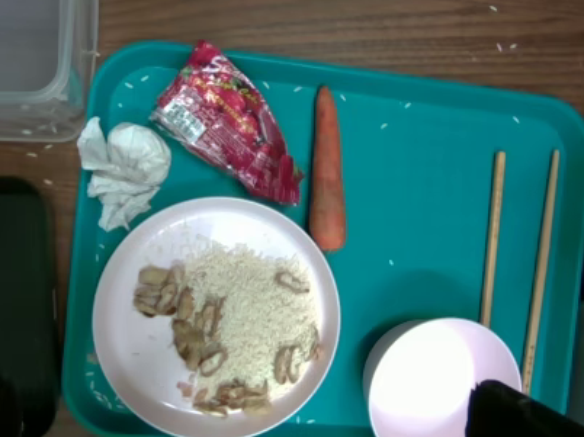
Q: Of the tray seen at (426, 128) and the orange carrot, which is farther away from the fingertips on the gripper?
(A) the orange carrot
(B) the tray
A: B
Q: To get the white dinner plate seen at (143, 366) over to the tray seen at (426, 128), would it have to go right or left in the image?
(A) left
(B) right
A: B
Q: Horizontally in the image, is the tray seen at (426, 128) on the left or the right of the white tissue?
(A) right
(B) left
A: A
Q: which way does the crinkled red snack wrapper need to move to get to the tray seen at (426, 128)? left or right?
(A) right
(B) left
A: A
